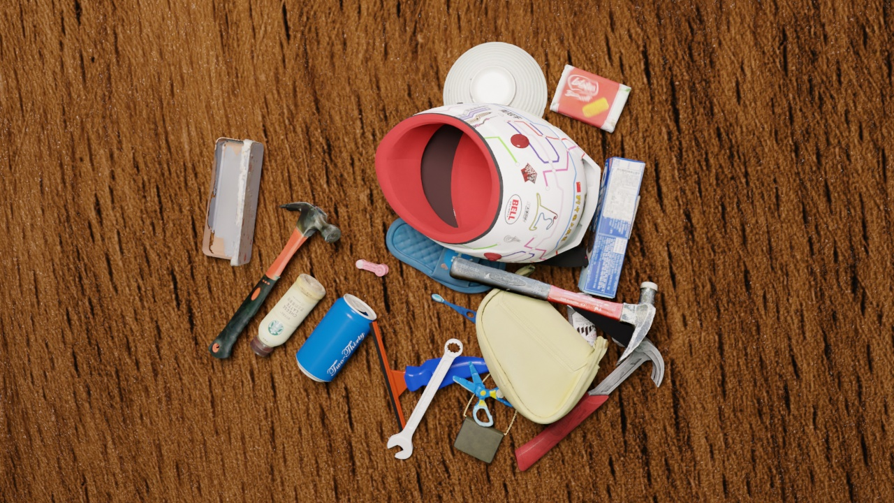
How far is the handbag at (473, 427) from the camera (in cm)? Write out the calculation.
Edges: (473, 365), (472, 456)
Actual size ≈ 16.1 cm
Size in the image = √((473 - 472)² + (456 - 365)²) = 91 px
Focal length ≈ 640 px
Depth = focal length · actual size / size in the image = 640 · 16.1 / 91 = 113.2 cm
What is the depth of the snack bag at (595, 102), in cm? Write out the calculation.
Edges: (557, 85), (622, 110)
Actual size ≈ 11.5 cm
Size in the image = √((622 - 557)² + (110 - 85)²) = 70 px
Depth = focal length · actual size / size in the image = 640 · 11.5 / 70 = 105.1 cm
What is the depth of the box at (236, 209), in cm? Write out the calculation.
Edges: (247, 139), (231, 265)
Actual size ≈ 22.2 cm
Size in the image = √((247 - 231)² + (265 - 139)²) = 127 px
Depth = focal length · actual size / size in the image = 640 · 22.2 / 127 = 111.9 cm
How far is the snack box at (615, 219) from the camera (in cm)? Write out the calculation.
Edges: (627, 159), (596, 295)
Actual size ≈ 23.1 cm
Size in the image = √((627 - 596)² + (295 - 159)²) = 139 px
Depth = focal length · actual size / size in the image = 640 · 23.1 / 139 = 106.4 cm
